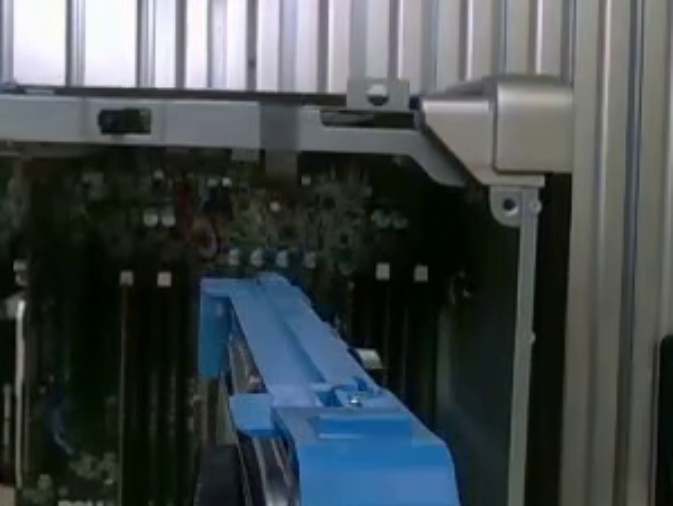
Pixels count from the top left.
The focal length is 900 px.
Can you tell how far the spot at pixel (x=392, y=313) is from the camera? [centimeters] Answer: roughly 49.6 cm
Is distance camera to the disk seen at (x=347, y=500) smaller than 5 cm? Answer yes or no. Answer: no
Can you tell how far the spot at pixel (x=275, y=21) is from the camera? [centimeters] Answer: roughly 49.2 cm
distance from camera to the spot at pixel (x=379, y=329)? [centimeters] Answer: roughly 49.6 cm
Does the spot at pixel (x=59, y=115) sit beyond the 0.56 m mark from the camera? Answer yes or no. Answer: no
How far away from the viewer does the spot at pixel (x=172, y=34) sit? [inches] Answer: roughly 19.0 in
